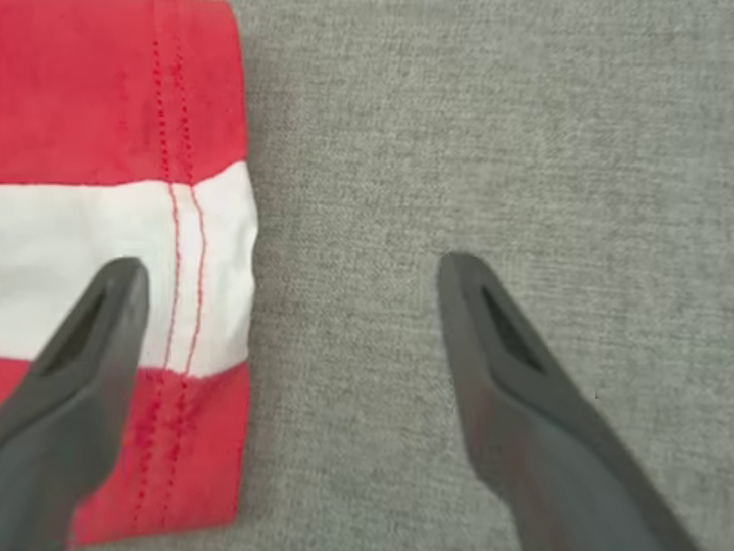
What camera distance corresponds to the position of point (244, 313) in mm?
138

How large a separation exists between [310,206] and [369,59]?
0.039 metres

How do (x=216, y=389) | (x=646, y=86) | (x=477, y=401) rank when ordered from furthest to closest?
1. (x=646, y=86)
2. (x=216, y=389)
3. (x=477, y=401)

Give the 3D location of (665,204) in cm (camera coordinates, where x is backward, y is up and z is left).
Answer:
(-14.9, 1.4, -5.7)

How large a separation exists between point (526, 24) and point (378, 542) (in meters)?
0.114

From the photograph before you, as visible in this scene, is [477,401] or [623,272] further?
[623,272]

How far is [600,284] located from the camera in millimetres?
146

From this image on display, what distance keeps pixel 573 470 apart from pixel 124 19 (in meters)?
0.122

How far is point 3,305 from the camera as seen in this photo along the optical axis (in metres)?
0.131

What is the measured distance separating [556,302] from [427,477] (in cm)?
4.1

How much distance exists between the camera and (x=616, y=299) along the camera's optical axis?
0.475ft

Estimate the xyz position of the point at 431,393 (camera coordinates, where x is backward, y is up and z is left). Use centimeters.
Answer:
(-14.4, -2.2, -1.2)

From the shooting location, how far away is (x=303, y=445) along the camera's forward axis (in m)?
0.145

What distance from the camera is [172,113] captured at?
5.68 inches

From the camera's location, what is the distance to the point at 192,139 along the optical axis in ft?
0.474

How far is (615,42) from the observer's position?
6.38 inches

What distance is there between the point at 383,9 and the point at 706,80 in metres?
0.071

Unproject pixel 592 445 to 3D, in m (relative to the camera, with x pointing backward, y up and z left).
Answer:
(-0.080, -0.017, -0.023)

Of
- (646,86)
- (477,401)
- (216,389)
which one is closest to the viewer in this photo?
(477,401)

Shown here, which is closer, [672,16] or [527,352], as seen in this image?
[527,352]

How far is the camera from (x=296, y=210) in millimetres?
160

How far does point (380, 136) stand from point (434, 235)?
1.05 inches

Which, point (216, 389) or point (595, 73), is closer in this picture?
point (216, 389)
